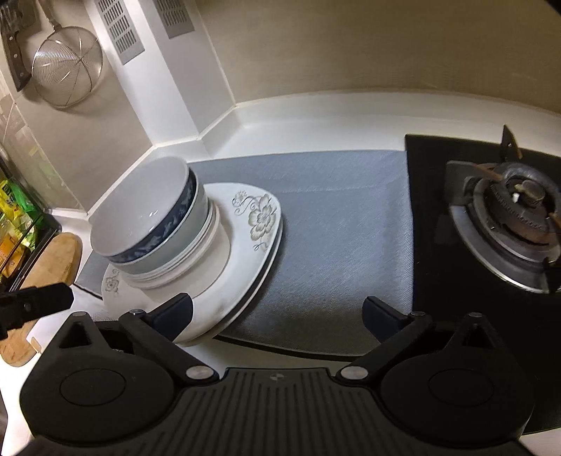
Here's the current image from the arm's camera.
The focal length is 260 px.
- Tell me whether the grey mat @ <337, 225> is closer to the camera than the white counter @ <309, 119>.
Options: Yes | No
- Yes
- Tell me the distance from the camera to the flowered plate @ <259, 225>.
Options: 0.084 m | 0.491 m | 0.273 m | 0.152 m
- 0.273 m
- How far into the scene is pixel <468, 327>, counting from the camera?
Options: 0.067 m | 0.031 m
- 0.067 m
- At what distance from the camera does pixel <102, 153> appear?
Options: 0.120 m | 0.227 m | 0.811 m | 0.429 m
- 0.429 m
